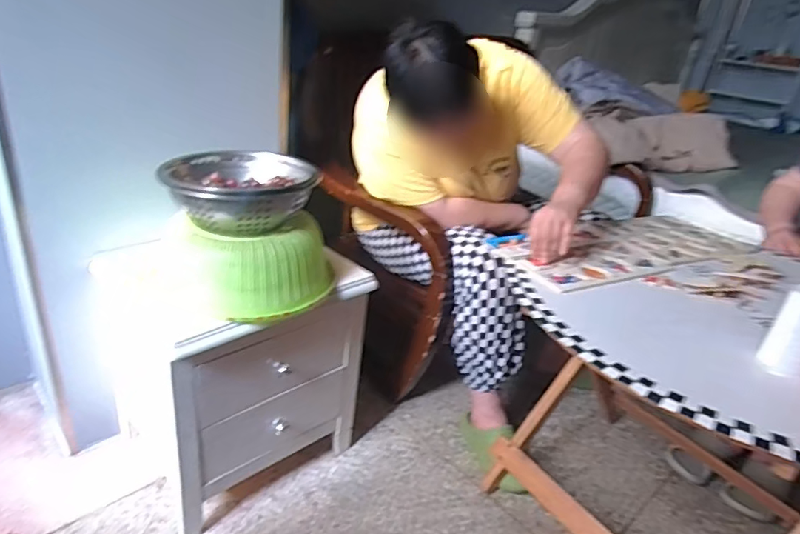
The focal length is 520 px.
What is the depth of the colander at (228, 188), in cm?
97.0
